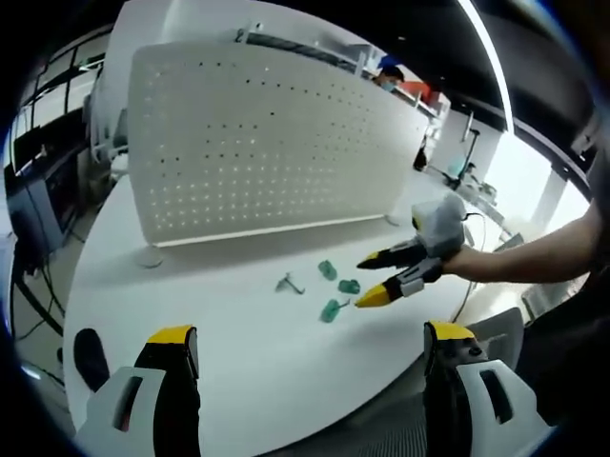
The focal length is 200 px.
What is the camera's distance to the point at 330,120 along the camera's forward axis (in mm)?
351

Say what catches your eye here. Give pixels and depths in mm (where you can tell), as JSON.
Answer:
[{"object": "bare forearm", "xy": [535, 257]}, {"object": "white table", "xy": [192, 286], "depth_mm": 293}, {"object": "green hooks", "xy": [352, 287], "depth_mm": 366}, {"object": "grey hook", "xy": [290, 283], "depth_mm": 347}]

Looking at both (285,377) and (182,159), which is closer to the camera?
(285,377)

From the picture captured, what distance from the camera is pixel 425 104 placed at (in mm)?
3318

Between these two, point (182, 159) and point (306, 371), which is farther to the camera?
point (182, 159)

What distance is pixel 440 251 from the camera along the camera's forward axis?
23.1 cm

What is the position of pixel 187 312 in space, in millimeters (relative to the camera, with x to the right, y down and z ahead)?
(-186, 123, 253)

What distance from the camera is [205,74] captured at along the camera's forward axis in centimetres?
19.9

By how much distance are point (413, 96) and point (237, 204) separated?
3.993m

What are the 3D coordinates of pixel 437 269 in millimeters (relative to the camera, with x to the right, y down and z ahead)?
(173, 50, 227)

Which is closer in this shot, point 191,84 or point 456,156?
point 191,84

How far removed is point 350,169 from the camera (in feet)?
1.499

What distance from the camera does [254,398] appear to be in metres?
0.183

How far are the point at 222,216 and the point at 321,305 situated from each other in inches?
9.85

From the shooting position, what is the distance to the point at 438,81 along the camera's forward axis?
2678 millimetres

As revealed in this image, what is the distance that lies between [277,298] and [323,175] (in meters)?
0.273

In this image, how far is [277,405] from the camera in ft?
0.597

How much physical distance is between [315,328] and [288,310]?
0.052m
